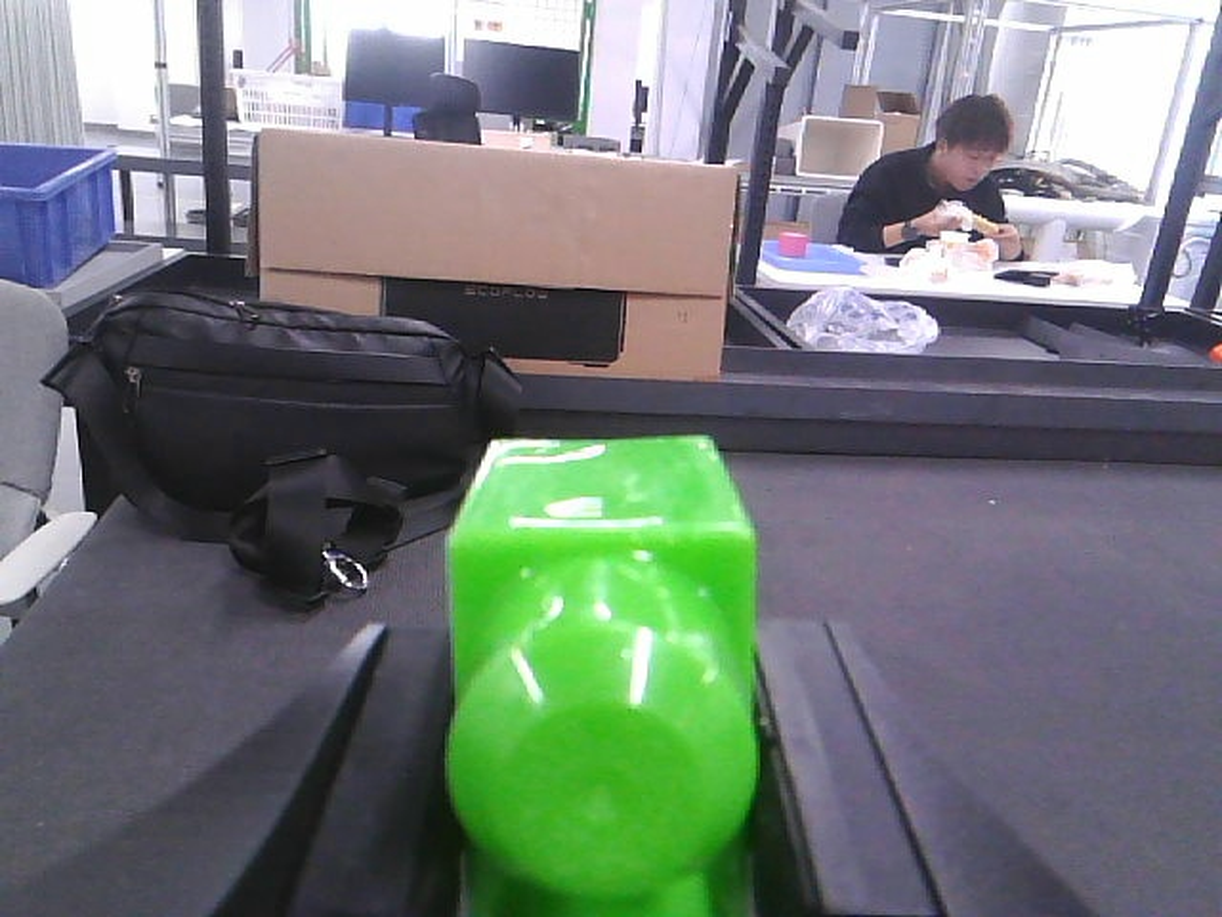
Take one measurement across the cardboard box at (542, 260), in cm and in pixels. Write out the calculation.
Real size ≈ 44.7 cm
Opposite edges: (260, 237), (728, 276)
Size in the image = sqrt((728 - 260)^2 + (276 - 237)^2) = 470 px
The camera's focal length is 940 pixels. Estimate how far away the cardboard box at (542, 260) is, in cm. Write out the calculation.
Depth = focal length * real size / size in the image = 940 * 44.7 / 470 = 89.4 cm
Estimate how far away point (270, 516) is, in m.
0.63
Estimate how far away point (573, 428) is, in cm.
95.0
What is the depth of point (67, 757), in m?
0.50
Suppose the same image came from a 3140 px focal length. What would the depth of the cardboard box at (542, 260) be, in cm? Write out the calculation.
Depth = focal length * real size / size in the image = 3140 * 44.7 / 470 = 298.6 cm
